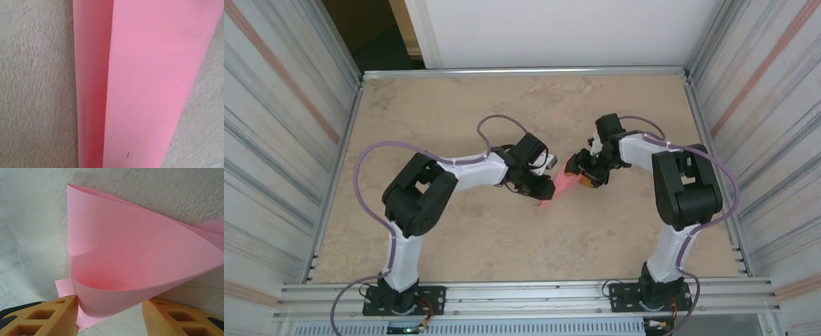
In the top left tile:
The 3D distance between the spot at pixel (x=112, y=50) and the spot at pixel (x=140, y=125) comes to 0.026 meters.
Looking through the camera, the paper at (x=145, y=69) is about 0.091 meters away.
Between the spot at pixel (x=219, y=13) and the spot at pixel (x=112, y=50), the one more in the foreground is the spot at pixel (x=112, y=50).
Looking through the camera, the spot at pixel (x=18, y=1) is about 0.079 meters away.
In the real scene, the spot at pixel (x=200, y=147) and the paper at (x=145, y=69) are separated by 0.048 meters, point to point.
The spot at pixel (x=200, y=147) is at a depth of 0.116 meters.
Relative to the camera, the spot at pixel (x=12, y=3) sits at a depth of 0.078 meters.
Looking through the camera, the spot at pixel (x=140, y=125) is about 0.092 meters away.
